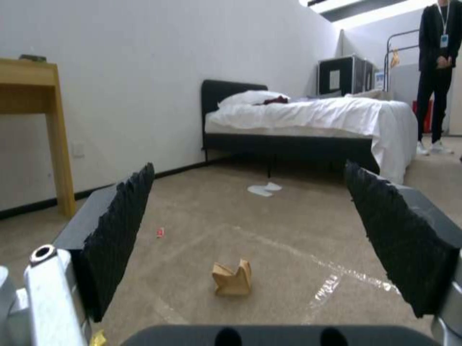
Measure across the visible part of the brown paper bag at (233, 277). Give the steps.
True span ≈ 14.2 cm
Edge pixels: (213, 279), (251, 277)
Span in pixels = √((251 - 213)² + (279 - 277)²) = 38 px
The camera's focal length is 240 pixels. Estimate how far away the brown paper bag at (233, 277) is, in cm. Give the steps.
Depth = focal length · true span / span in pixels = 240 · 14.2 / 38 = 89.7 cm
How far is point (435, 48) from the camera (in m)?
3.210
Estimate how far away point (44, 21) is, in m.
1.790
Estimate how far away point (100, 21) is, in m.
2.069
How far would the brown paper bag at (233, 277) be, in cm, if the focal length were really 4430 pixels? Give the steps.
Depth = focal length · true span / span in pixels = 4430 · 14.2 / 38 = 1655.4 cm
